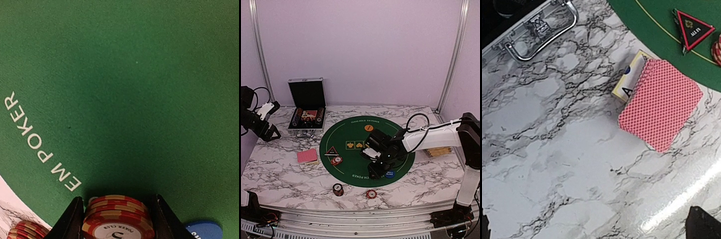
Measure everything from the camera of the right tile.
> Can you tell me how I should move the hand, sideways, vertically and forward or back, to get to the triangular marker at x=693, y=30?
[A] right 148 millimeters, up 55 millimeters, forward 242 millimeters
[B] left 148 millimeters, up 55 millimeters, forward 242 millimeters
[C] right 148 millimeters, down 55 millimeters, forward 242 millimeters
[D] left 148 millimeters, down 55 millimeters, forward 242 millimeters
[A] right 148 millimeters, up 55 millimeters, forward 242 millimeters
